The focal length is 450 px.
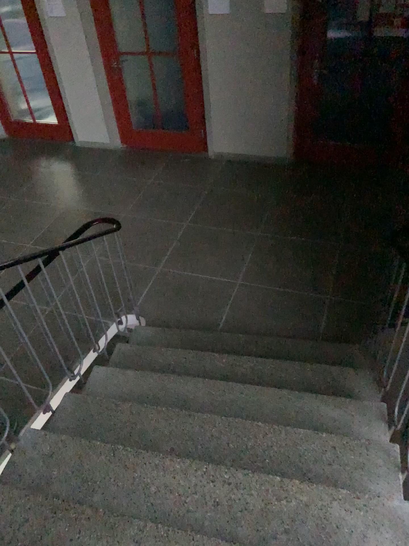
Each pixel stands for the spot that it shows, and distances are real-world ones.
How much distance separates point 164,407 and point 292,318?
1.43 m

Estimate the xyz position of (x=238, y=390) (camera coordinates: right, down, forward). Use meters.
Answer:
(0.19, 0.67, 2.49)

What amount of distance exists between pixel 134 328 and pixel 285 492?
1.88 meters

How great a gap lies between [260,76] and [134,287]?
98.9 inches

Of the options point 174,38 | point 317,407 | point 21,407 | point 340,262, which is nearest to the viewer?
point 317,407

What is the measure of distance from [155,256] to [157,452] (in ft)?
7.75

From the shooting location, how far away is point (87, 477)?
182 centimetres

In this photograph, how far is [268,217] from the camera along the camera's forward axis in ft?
14.4

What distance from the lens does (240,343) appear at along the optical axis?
3.07 metres

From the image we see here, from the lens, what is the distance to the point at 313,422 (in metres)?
2.19

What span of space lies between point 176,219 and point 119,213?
24.5 inches

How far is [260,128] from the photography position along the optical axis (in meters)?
4.92

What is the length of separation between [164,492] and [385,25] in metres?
4.17

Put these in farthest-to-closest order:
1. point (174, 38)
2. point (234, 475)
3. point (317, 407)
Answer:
point (174, 38) → point (317, 407) → point (234, 475)

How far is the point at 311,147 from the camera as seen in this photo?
4949 millimetres

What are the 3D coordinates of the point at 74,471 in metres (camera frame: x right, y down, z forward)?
(-0.52, 0.83, 1.85)

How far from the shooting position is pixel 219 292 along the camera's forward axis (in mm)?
3691

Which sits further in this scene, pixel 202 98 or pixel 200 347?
pixel 202 98

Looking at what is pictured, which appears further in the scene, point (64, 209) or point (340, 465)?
point (64, 209)

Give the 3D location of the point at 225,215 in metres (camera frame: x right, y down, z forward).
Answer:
(0.22, -0.51, 4.48)

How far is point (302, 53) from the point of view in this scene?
14.2ft

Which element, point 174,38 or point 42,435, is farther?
point 174,38

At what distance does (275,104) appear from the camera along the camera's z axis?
4.71 meters
